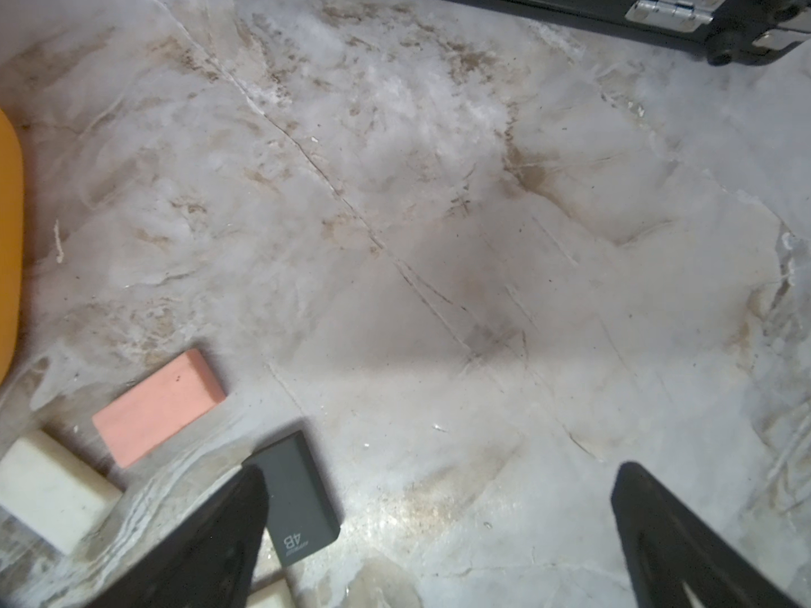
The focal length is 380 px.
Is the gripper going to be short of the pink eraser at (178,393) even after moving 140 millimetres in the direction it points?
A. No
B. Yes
A
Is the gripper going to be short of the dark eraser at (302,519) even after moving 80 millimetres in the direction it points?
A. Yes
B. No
B
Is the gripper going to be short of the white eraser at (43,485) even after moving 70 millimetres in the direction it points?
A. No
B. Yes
A
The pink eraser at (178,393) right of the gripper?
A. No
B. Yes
A
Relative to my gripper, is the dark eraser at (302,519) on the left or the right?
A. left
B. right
A
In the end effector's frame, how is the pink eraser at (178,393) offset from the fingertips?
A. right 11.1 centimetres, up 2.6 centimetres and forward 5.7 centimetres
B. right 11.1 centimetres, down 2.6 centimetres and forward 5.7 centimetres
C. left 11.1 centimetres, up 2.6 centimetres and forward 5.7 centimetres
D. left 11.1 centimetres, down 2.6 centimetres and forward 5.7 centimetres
D
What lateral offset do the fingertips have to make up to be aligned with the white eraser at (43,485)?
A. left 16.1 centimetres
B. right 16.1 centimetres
A
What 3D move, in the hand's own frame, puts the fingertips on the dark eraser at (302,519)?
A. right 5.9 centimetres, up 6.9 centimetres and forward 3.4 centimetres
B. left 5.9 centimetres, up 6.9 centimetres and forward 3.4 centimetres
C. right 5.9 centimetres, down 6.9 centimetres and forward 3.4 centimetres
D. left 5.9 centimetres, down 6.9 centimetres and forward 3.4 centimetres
D
